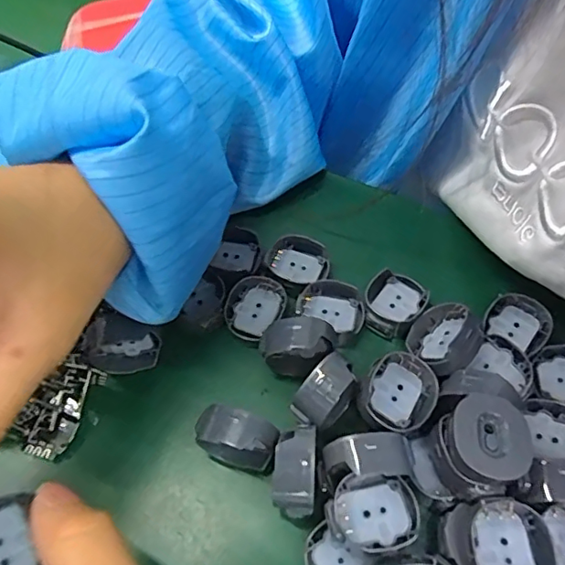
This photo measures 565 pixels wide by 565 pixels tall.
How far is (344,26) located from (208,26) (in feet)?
0.217

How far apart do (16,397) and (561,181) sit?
0.189m

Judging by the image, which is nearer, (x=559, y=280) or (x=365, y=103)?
(x=559, y=280)

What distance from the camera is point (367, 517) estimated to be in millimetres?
172

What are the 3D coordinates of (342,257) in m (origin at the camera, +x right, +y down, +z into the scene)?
(0.027, -0.012, 0.247)

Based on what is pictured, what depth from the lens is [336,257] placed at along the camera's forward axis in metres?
0.246

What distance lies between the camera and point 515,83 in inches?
7.99

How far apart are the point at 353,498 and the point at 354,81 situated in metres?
0.195

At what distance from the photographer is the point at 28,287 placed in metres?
0.147

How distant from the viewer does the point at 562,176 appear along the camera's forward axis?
191 millimetres

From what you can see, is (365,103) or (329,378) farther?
(365,103)

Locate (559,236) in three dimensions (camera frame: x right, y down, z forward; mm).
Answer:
(98, -16, 190)

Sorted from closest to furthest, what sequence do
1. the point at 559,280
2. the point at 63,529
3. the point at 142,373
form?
1. the point at 63,529
2. the point at 559,280
3. the point at 142,373

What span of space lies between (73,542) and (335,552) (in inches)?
3.63

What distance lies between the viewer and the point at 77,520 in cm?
12.7

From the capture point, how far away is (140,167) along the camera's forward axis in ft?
0.535

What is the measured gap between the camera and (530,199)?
208 millimetres

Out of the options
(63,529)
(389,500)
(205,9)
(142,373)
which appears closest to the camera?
(63,529)

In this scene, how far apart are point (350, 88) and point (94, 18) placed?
0.782m

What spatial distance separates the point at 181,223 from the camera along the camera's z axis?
0.182m

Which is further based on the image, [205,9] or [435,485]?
[205,9]

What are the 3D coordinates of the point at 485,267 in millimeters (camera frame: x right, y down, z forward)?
(95, -7, 252)

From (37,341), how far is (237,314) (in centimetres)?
9.5
